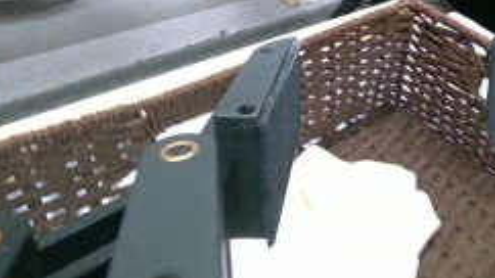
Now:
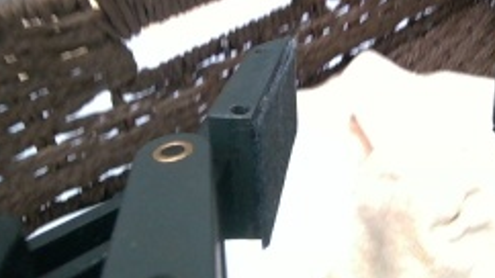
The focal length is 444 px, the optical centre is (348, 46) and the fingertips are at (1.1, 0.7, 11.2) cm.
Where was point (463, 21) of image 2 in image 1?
[386, 124]
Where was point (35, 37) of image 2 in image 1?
[107, 134]
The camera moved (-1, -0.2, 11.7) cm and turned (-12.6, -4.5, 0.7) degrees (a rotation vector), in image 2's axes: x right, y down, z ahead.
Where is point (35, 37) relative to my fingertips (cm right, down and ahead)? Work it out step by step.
In image 1: (107, 134)
Lens distortion: small
Without the rotation = (107, 134) rotated by (12.6, 4.5, -0.7) degrees = (155, 36)
Shift in x = 155 - 35 = 120 px
Pixels from centre = 155 - 348 = -193 px
Depth = (focal length × move right - pixels from centre × move ahead) / shift = (444 × (-1) - (-193) × 11.7) / 120 = (-444 - (-2258.1)) / 120 = 1814.1 / 120 = 15.1 cm
Right of the camera = (x - centre x) × depth / focal length = (35 - 348) × 15.1 / 444 = -10.6 cm
Down from the camera = (y - centre y) × depth / focal length = (37 - 46) × 15.1 / 444 = -0.3 cm
Offset = (right, down, depth) - fingertips = (-10.6, -0.3, 15.1) - (1.1, 0.7, 11.2) = (-11.7, -1.0, 3.9) cm
Between the fingers? no
